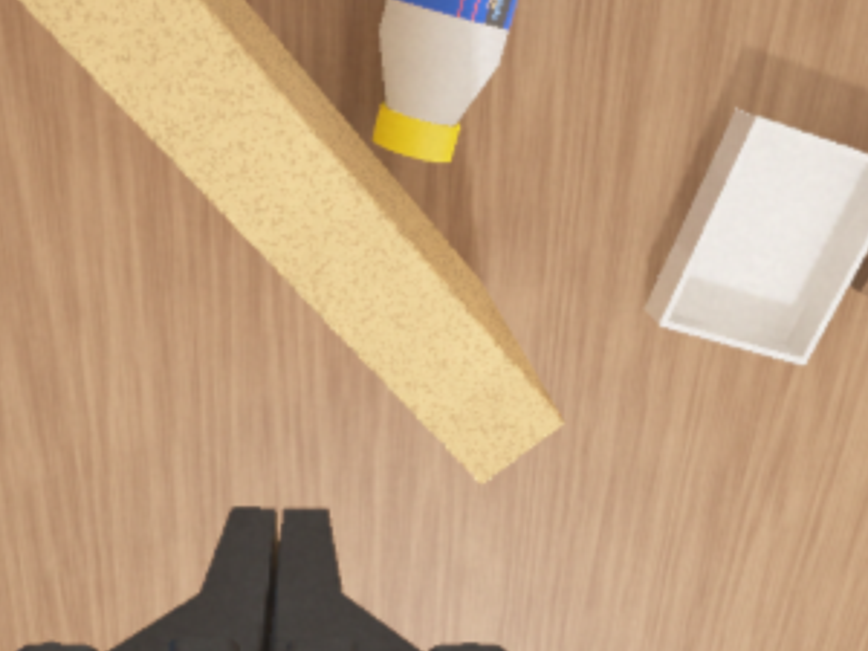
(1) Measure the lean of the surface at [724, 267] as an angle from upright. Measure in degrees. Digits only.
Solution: 90
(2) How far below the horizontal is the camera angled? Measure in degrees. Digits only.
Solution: 65
